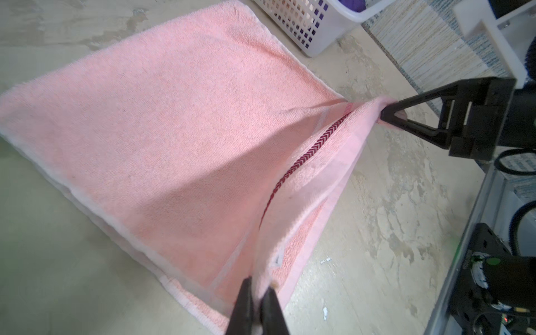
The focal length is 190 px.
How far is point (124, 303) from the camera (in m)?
0.161
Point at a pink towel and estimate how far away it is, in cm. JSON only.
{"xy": [188, 134], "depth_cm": 22.9}
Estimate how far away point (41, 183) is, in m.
0.171
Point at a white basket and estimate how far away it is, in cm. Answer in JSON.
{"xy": [313, 21], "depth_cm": 31.4}
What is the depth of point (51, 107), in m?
0.192
